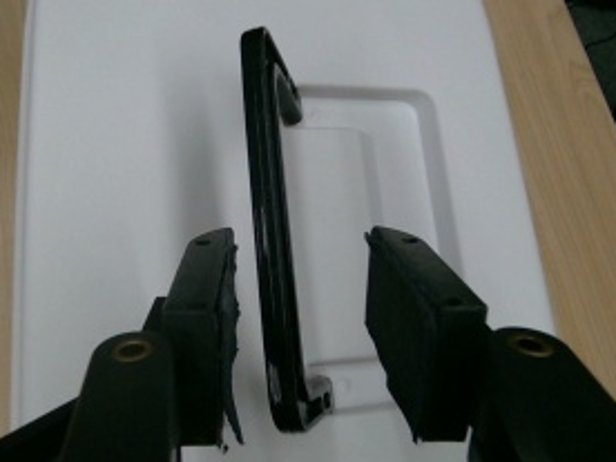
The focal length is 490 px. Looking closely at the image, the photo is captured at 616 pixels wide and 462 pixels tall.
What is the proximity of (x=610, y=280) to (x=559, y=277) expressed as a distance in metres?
0.04

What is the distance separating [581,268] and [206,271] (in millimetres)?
355

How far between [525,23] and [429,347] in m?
0.42

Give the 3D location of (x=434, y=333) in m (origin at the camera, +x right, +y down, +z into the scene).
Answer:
(0.018, 0.015, 0.073)

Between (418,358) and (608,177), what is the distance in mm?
387

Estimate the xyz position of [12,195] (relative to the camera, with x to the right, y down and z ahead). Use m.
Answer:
(-0.173, -0.021, 0.268)

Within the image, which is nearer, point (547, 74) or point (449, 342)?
point (449, 342)

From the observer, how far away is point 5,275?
0.843ft

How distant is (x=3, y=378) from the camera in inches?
9.64

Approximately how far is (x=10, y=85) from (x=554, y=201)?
38.3 centimetres

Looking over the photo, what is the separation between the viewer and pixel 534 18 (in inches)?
16.33

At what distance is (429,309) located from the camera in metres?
0.07

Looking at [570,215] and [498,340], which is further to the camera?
[570,215]

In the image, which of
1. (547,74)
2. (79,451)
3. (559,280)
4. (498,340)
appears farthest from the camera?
(547,74)

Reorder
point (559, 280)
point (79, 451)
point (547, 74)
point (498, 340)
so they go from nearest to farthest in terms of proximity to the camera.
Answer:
point (79, 451)
point (498, 340)
point (559, 280)
point (547, 74)

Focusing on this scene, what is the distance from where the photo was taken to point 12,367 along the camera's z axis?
0.811 feet

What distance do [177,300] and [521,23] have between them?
425mm

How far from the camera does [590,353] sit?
1.156 ft

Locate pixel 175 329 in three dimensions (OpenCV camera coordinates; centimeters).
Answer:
(-2.0, 1.5, 7.1)

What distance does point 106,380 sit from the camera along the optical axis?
0.196ft

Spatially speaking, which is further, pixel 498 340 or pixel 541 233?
pixel 541 233

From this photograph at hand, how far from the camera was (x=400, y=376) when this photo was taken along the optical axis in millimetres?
85

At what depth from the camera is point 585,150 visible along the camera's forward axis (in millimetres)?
396
